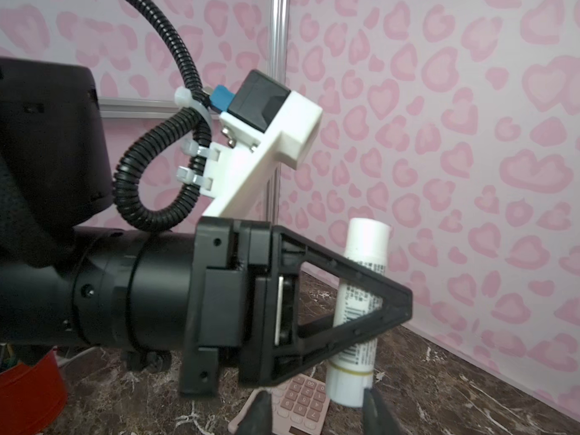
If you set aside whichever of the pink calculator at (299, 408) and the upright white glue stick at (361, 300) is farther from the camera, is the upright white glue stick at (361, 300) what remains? yes
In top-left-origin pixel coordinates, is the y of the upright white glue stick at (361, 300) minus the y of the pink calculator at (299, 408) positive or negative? negative
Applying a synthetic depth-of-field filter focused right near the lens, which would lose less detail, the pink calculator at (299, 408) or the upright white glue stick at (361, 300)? the upright white glue stick
